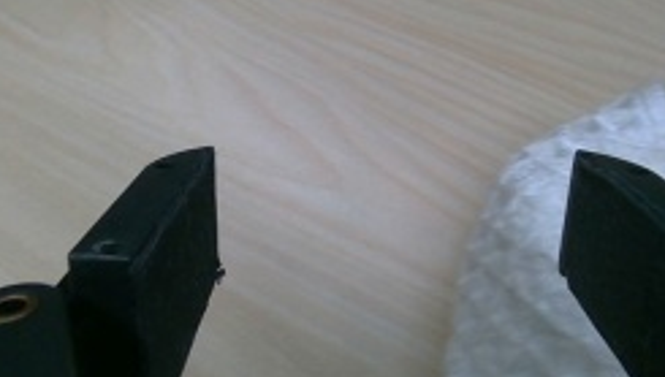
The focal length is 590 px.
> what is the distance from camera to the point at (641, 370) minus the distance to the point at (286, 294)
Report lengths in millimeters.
-99
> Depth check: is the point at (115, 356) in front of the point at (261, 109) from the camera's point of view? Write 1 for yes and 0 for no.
1
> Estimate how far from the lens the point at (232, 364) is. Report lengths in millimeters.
170
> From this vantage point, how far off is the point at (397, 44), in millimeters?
236
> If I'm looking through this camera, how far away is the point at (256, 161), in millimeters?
204
